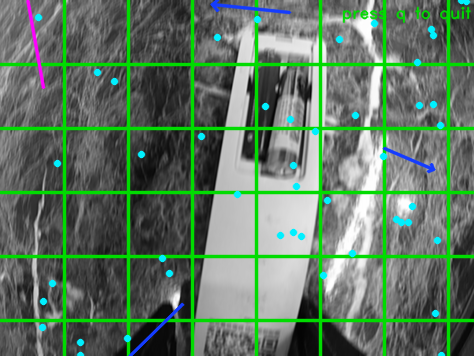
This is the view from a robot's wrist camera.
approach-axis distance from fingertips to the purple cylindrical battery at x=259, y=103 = 3 cm
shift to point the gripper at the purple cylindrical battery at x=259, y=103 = right by 1 cm and up by 8 cm
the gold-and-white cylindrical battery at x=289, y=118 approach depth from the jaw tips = 2 cm
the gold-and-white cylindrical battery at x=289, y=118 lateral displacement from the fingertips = right by 2 cm
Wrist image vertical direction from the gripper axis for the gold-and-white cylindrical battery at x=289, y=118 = up
